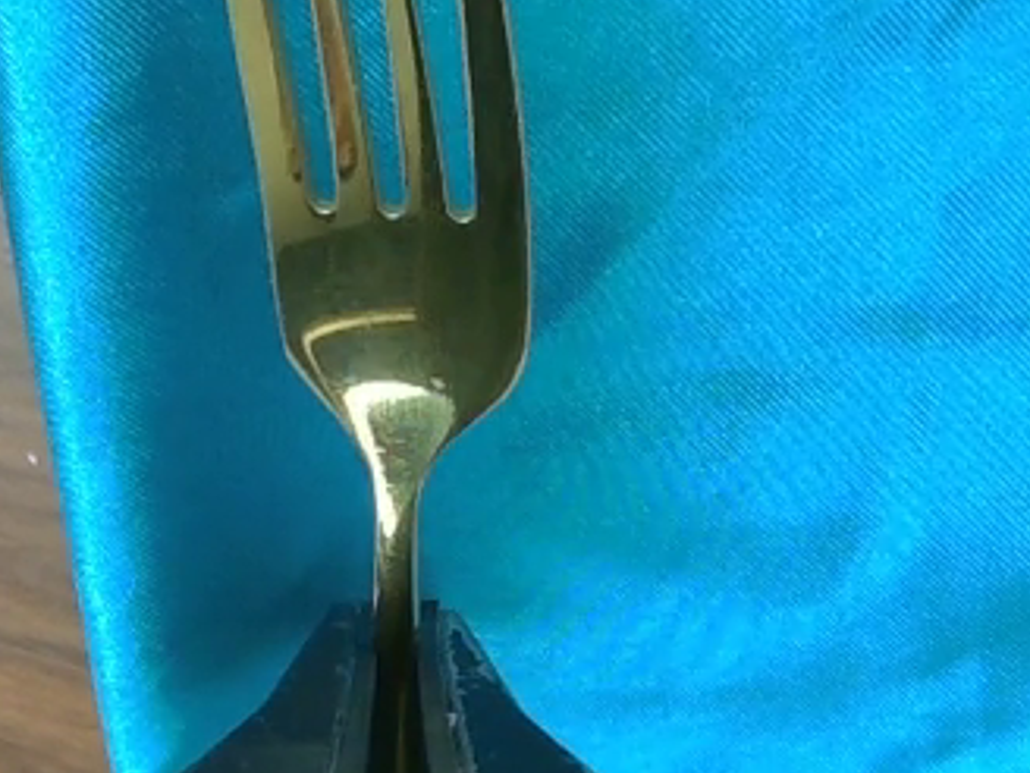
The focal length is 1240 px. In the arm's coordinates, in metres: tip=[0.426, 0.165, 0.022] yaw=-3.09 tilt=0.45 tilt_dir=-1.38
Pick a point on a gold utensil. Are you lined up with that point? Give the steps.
Gold utensil: at (403, 303)
Spot straight below the gripper: (404, 598)
Error right in the image ~ 0.001 m
Error up in the image ~ 0.045 m
Image right, in the arm's axes = (cos(yaw), sin(yaw)) = (cos(-3.09), sin(-3.09)) = (-0.999, -0.052)
Image up, in the arm's axes = (-sin(yaw), cos(yaw)) = (0.052, -0.999)
Move = error right * image right + error up * image up = 0.001 * (-0.999, -0.052) + 0.045 * (0.052, -0.999) = (0.001, -0.045) m
Target = tip + move = (0.426, 0.165) + (0.001, -0.045) = (0.427, 0.120) m
Length of the move = sqrt(0.001**2 + (-0.045)**2) = 0.045 m
Lined up (within 0.02 m)? 0.045 >= 0.02, so no
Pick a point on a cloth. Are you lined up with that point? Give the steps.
Cloth: at (921, 510)
Spot straight below the gripper: (404, 598)
Error right in the image ~ 0.061 m
Error up in the image ~ 0.015 m
Image right, in the arm's axes = (cos(yaw), sin(yaw)) = (cos(-3.09), sin(-3.09)) = (-0.999, -0.052)
Image up, in the arm's axes = (-sin(yaw), cos(yaw)) = (0.052, -0.999)
Move = error right * image right + error up * image up = 0.061 * (-0.999, -0.052) + 0.015 * (0.052, -0.999) = (-0.060, -0.018) m
Target = tip + move = (0.426, 0.165) + (-0.060, -0.018) = (0.366, 0.147) m
Length of the move = sqrt((-0.060)**2 + (-0.018)**2) = 0.063 m
Lined up (within 0.02 m)? 0.063 >= 0.02, so no
